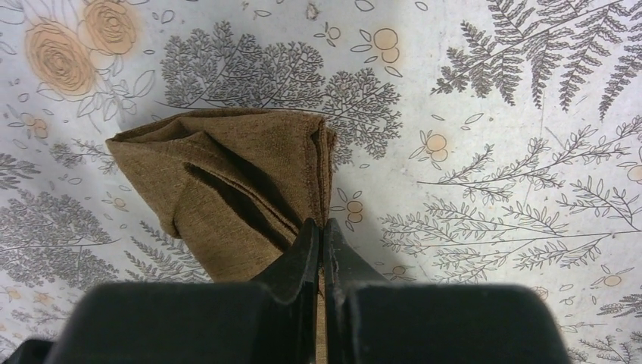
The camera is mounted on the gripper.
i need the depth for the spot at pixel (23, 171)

around 22.4 centimetres

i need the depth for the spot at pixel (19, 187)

around 23.2 centimetres

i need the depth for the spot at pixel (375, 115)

around 17.3 centimetres

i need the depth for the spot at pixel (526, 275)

around 21.2 centimetres

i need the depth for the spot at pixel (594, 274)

around 20.4 centimetres

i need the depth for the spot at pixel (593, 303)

around 21.5 centimetres

